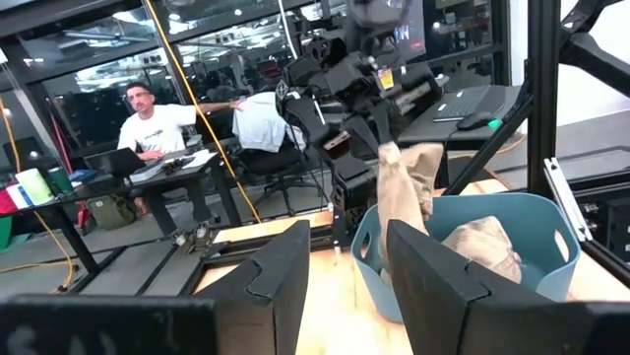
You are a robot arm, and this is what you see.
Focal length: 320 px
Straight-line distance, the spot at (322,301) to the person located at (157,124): 241 centimetres.
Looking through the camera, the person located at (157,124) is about 250 centimetres away.
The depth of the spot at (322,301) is 56 centimetres.
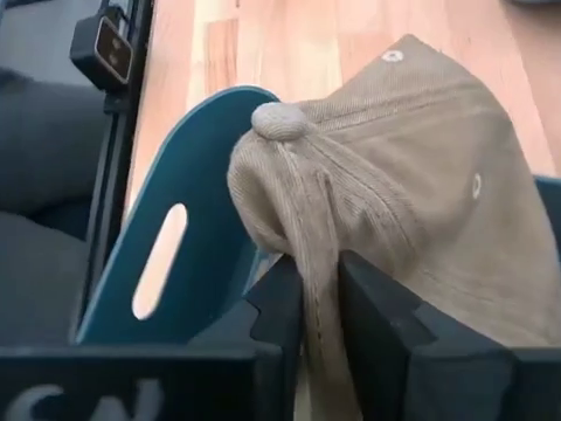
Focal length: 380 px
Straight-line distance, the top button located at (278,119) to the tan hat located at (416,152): 4 centimetres.
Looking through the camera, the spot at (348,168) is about 10 centimetres away.
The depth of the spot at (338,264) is 10 centimetres.
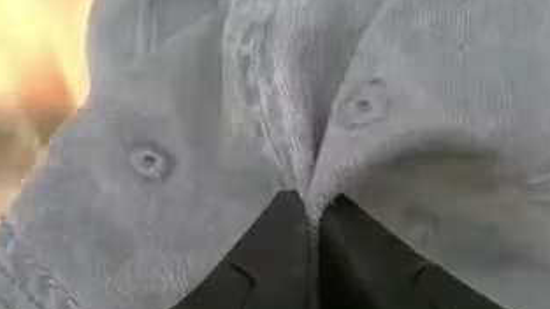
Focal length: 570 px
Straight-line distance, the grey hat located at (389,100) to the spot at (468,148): 2 centimetres.
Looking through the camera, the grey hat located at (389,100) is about 12 centimetres away.
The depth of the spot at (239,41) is 14 centimetres.
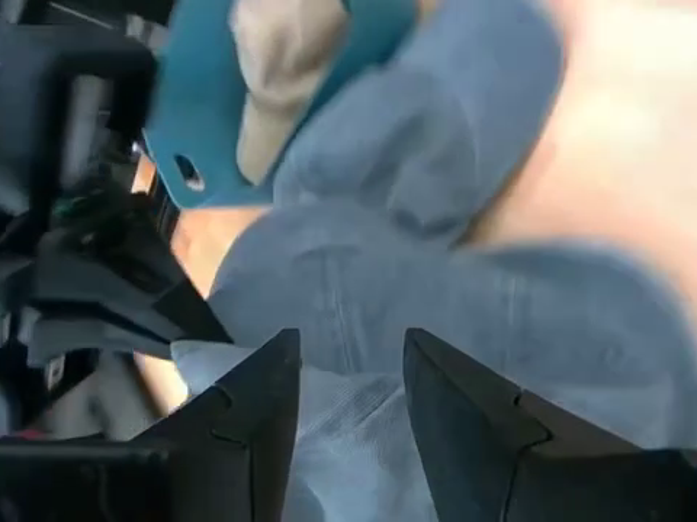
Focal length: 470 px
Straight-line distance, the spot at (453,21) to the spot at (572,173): 13 centimetres.
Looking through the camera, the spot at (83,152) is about 18 centimetres away.
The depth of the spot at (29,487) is 3 centimetres.
